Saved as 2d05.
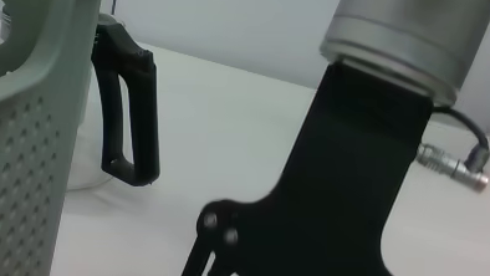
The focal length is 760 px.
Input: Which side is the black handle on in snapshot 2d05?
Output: Left.
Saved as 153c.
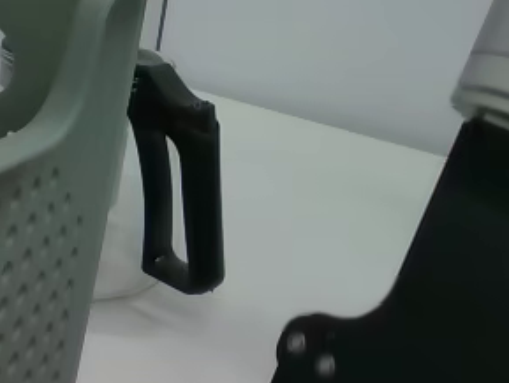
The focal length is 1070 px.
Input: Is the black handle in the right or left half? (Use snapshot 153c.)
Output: Left.
